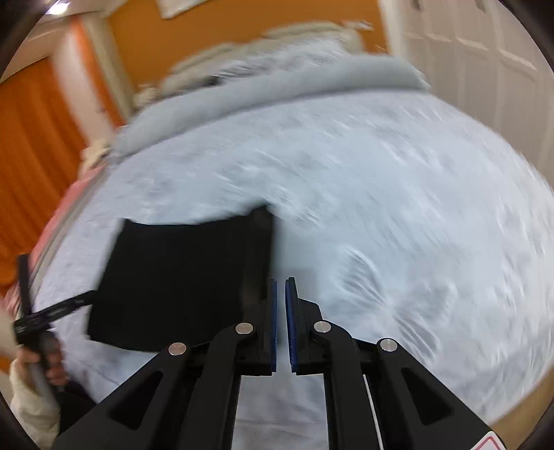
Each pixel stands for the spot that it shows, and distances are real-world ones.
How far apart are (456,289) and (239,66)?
59.87 inches

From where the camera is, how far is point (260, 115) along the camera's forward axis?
2.248 feet

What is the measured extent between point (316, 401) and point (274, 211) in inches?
9.78

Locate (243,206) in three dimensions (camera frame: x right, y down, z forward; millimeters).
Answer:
(-56, -43, 341)

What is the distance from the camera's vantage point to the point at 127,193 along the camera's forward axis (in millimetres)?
580

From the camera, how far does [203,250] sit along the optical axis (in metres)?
0.283

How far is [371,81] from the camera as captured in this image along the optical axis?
65.9 cm

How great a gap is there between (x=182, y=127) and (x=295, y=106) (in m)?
0.600

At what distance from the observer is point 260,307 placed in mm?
97

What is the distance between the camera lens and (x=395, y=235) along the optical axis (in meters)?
0.230

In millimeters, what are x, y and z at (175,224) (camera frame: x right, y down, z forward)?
(-182, -15, 352)

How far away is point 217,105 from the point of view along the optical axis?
84.1 centimetres

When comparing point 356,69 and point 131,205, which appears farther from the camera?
point 356,69

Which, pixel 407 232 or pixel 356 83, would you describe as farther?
pixel 356 83

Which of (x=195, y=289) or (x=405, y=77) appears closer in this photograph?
(x=195, y=289)

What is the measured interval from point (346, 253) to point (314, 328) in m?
0.172

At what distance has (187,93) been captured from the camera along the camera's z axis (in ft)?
3.330
